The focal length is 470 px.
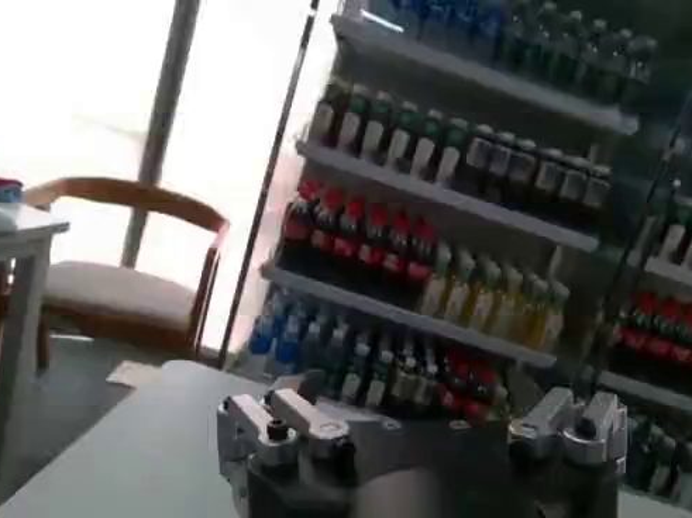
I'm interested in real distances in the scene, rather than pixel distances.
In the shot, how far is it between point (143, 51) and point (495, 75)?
1401 mm

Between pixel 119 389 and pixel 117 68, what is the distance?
123.9 cm

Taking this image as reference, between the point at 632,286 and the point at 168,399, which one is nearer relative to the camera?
the point at 168,399

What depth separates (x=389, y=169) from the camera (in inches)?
49.87

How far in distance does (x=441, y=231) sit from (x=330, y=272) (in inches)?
18.50

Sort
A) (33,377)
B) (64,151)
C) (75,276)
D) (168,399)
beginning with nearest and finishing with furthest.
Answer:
(168,399), (75,276), (33,377), (64,151)

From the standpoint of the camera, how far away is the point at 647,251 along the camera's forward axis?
3.657 feet

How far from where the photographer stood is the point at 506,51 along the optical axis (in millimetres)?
1242

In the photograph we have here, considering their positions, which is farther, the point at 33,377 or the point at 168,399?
the point at 33,377

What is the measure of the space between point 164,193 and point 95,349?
76.2cm

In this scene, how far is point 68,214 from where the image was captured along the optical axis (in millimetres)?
1995

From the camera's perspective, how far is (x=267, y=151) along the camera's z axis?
74.56 inches

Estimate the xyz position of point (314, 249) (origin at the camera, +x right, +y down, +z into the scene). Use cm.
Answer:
(-8.3, -2.6, 133.2)

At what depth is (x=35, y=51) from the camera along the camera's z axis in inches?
75.48

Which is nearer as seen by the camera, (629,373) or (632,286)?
(632,286)

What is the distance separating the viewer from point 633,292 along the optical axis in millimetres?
1128

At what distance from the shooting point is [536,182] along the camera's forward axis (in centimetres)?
126.5

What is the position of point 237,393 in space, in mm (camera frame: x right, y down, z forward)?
(-125, 157, 553)

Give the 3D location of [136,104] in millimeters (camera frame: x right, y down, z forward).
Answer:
(-826, -612, 1929)

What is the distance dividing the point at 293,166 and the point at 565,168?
0.866 meters

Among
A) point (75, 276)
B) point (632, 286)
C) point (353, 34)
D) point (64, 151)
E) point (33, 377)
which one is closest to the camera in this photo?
point (632, 286)

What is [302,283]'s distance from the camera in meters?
1.316

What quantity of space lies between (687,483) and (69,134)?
2.524 meters
